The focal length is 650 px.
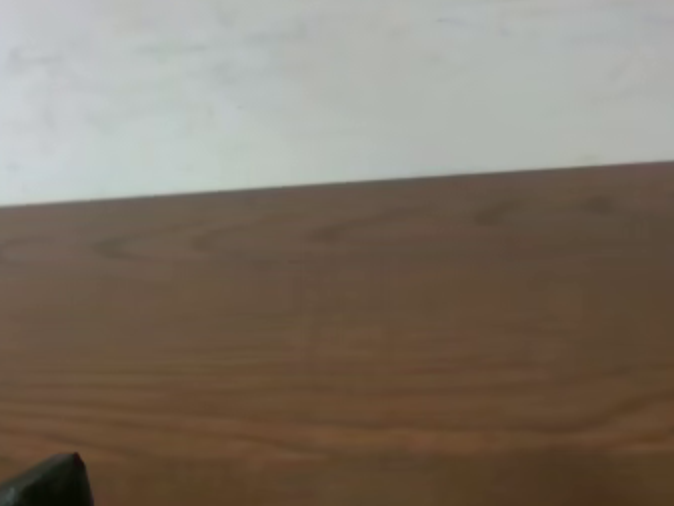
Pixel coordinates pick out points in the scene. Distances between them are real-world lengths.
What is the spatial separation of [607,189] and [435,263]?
0.584 feet

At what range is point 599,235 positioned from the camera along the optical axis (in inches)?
18.40

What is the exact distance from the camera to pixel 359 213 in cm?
56.5

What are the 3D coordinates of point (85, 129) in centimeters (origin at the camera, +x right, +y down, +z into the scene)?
(-23.7, -11.8, 64.6)

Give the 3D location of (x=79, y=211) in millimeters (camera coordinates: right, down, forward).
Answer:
(-251, -41, 667)

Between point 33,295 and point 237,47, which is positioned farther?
point 237,47

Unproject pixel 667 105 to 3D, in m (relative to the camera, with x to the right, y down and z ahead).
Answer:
(0.285, -0.128, 0.535)

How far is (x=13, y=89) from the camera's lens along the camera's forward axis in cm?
63.7

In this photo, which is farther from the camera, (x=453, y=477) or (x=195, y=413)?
(x=195, y=413)

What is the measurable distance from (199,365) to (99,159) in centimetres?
32.8

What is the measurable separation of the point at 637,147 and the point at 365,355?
0.339 metres

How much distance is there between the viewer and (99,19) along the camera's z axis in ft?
1.932

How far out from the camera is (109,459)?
1.164 feet

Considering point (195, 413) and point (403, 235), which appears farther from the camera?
point (403, 235)

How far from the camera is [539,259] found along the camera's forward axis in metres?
0.453

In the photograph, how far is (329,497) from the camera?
0.306 meters

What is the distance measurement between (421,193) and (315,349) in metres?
0.224

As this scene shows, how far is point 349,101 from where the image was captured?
585 millimetres

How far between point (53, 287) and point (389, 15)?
13.75 inches

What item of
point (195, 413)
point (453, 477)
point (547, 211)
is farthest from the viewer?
point (547, 211)

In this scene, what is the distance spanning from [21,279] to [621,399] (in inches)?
18.47

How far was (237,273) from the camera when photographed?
50.7cm

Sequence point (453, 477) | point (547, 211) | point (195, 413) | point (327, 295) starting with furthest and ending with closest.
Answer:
1. point (547, 211)
2. point (327, 295)
3. point (195, 413)
4. point (453, 477)
